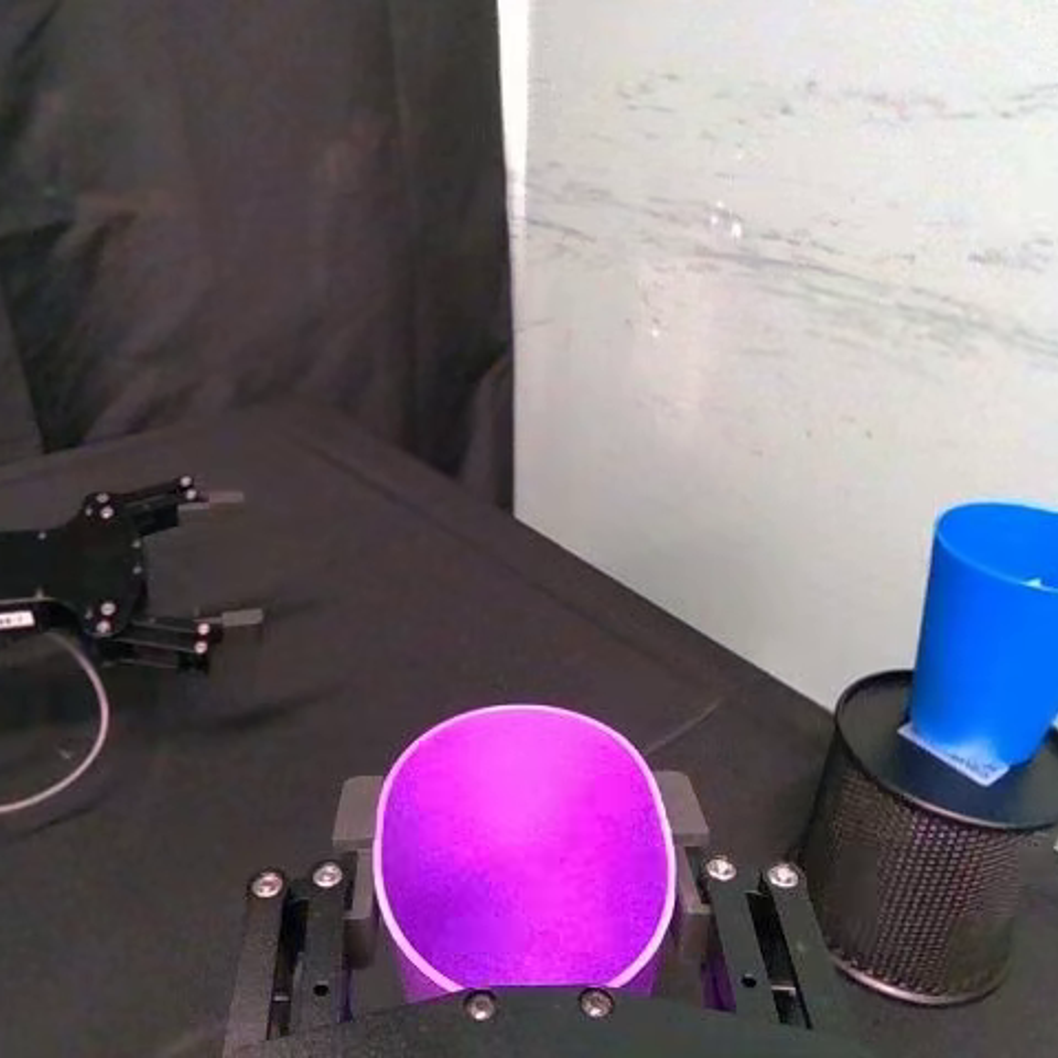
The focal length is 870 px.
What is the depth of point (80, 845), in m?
0.402
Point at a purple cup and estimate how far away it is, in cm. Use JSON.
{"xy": [525, 847], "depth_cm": 16.8}
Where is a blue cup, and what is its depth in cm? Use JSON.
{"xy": [1030, 594], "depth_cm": 26.9}
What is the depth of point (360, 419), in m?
0.955
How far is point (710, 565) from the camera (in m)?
0.896
